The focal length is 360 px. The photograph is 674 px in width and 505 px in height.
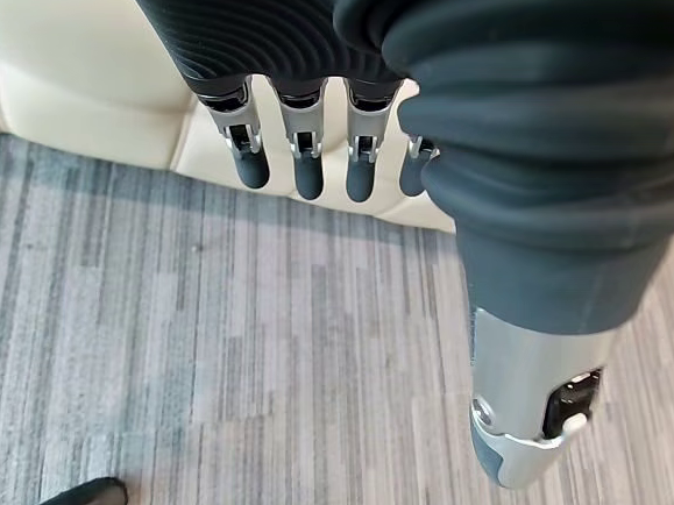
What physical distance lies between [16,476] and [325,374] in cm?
44.9

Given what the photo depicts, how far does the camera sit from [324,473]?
0.628 metres

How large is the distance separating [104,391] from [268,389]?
23.9 cm

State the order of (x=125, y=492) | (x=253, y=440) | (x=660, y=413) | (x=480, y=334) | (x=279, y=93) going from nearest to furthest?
(x=480, y=334) < (x=279, y=93) < (x=125, y=492) < (x=253, y=440) < (x=660, y=413)

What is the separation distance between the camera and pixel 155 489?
50.2 cm

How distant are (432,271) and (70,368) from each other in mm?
726

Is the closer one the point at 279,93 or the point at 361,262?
the point at 279,93

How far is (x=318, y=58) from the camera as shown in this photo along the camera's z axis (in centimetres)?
8.9

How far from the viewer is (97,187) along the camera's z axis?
558 mm

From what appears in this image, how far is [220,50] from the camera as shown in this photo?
0.090m

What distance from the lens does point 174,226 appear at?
1.970 ft

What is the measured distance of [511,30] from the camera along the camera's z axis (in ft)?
0.143

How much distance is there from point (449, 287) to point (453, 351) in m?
0.155

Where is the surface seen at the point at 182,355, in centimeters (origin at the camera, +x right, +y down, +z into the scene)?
(-24.1, 16.0, 55.8)

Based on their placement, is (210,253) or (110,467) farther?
(210,253)

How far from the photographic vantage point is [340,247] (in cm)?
76.7

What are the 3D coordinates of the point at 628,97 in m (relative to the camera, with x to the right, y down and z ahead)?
(0.033, -0.017, 0.041)

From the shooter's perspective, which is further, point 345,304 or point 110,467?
point 345,304

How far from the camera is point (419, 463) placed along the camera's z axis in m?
0.738

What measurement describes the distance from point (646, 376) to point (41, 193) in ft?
5.908

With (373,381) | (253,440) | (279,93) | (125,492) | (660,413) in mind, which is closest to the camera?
(279,93)

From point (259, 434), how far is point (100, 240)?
0.391m

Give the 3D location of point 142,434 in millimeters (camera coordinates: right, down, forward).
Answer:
(-278, 261, 510)
